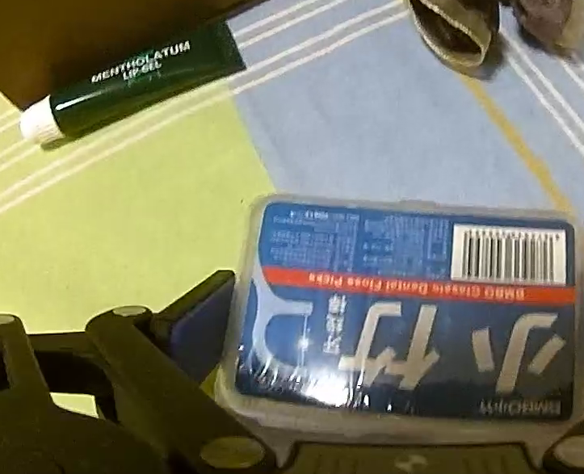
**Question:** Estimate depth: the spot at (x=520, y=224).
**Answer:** 13cm

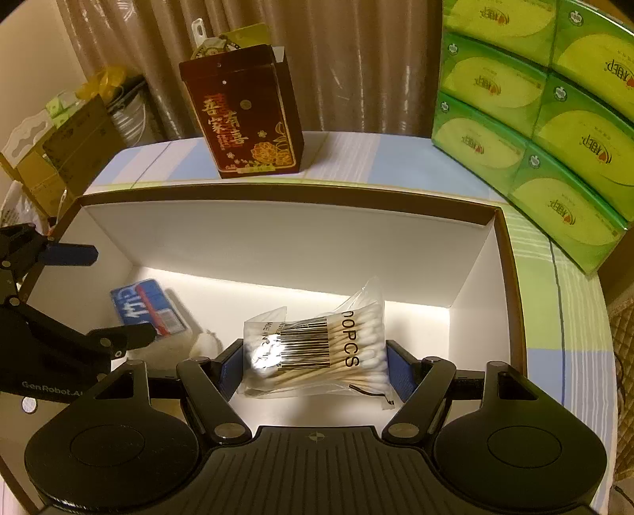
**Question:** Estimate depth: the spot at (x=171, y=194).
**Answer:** 18cm

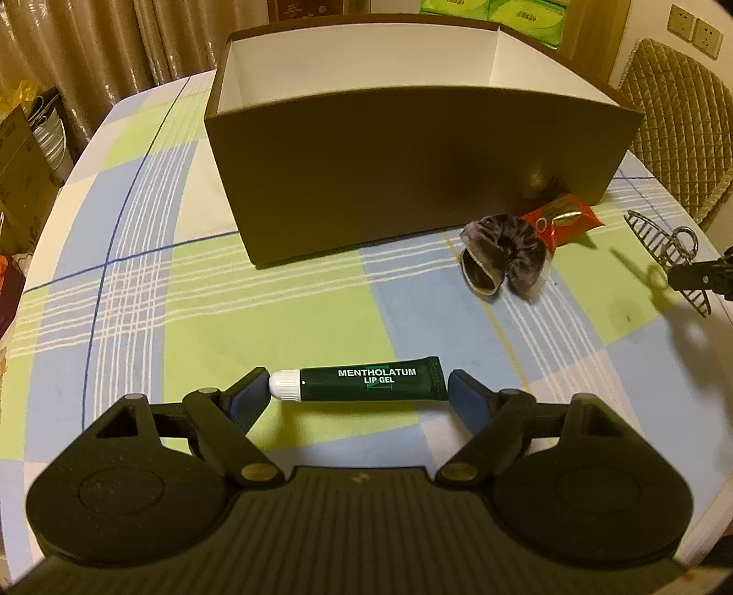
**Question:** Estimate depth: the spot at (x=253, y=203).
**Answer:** 19cm

